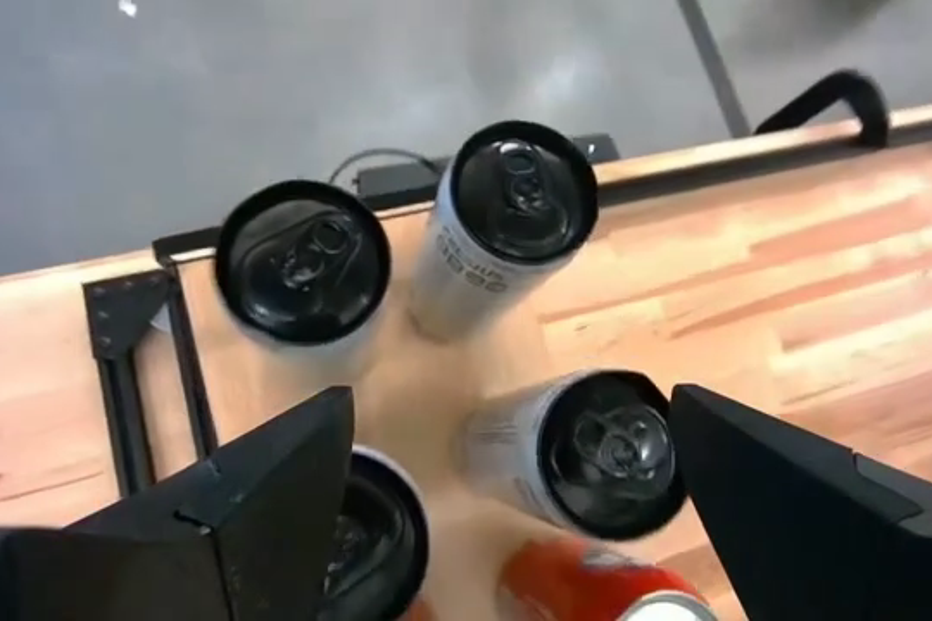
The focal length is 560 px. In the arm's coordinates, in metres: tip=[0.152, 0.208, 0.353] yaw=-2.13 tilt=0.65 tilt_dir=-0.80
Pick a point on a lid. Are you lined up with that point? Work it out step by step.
Lid: at (522, 171)
Where the gripper would land if it went straight down: (415, 454)
Offset right in the picture ≈ 0.021 m
Offset up in the picture ≈ 0.091 m
Picture right, in the arm's axes = (cos(yaw), sin(yaw)) = (cos(-2.13), sin(-2.13)) = (-0.531, -0.848)
Picture up, in the arm's axes = (-sin(yaw), cos(yaw)) = (0.848, -0.531)
Move = offset right × picture right + offset up × picture up = 0.021 × (-0.531, -0.848) + 0.091 × (0.848, -0.531) = (0.066, -0.066) m
Goal = tip + move = (0.152, 0.208) + (0.066, -0.066) = (0.218, 0.142) m
Distance to move = √(0.066² + (-0.066)²) = 0.093 m
Lined up (within 0.02 m)? 0.093 ≥ 0.02, so no
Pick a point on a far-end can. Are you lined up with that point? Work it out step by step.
Far-end can: at (568, 580)
Where the gripper would land if it went straight down: (415, 454)
Offset right in the picture ≈ 0.062 m
Offset up in the picture ≈ -0.056 m
Picture right, in the arm's axes = (cos(yaw), sin(yaw)) = (cos(-2.13), sin(-2.13)) = (-0.531, -0.848)
Picture up, in the arm's axes = (-sin(yaw), cos(yaw)) = (0.848, -0.531)
Move = offset right × picture right + offset up × picture up = 0.062 × (-0.531, -0.848) + (-0.056) × (0.848, -0.531) = (-0.080, -0.023) m
Goal = tip + move = (0.152, 0.208) + (-0.080, -0.023) = (0.072, 0.185) m
Distance to move = √((-0.080)² + (-0.023)²) = 0.083 m
Lined up (within 0.02 m)? 0.083 ≥ 0.02, so no
